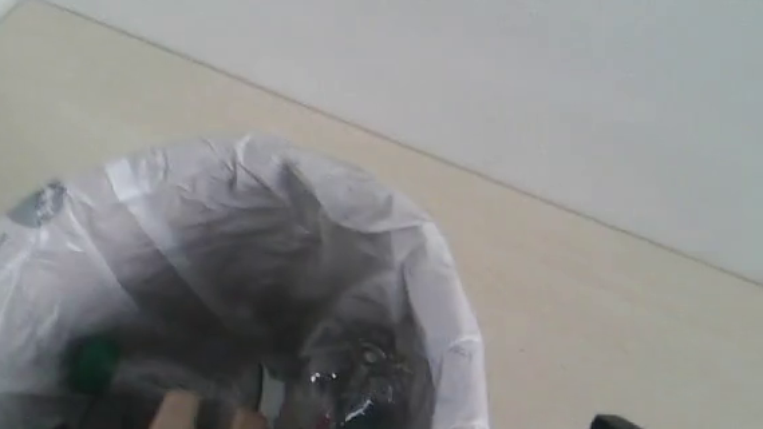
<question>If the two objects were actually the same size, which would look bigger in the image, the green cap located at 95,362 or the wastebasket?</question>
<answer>the wastebasket</answer>
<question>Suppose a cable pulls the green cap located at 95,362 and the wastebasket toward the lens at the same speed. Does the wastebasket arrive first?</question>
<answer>yes</answer>
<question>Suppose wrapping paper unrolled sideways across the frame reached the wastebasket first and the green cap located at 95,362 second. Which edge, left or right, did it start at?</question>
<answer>right</answer>
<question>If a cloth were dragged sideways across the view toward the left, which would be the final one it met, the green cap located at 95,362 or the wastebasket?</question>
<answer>the green cap</answer>
